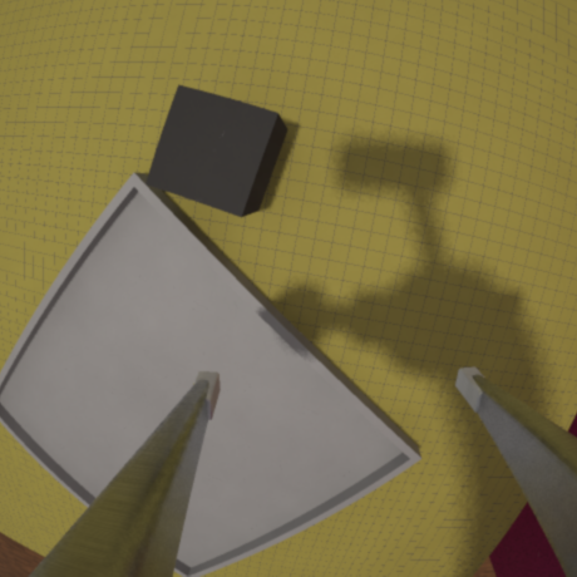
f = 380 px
Please tell me the depth of the tray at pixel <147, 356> as seen from the camera. Measure in cm.
26.0
How far does the hand have to reach forward to get level with the block? Measure in cm.
4.9
Measure how far pixel <565, 328> is from the gripper's fingertips. Measure in cm.
19.9
how far left right up down to get on the block
Measure in cm.
left: 5.6 and up: 9.4
from the fingertips, is pixel <460, 44> under 38 cm away
Yep
Along the approach axis, how far is pixel <453, 183> ahead of the jaws? Measure in cm.
9.0
In the wrist-mounted camera's frame, is an up or a down shift needed to point at pixel <453, 183>?
up
Determine if the tray is positioned left of the end effector.
Yep
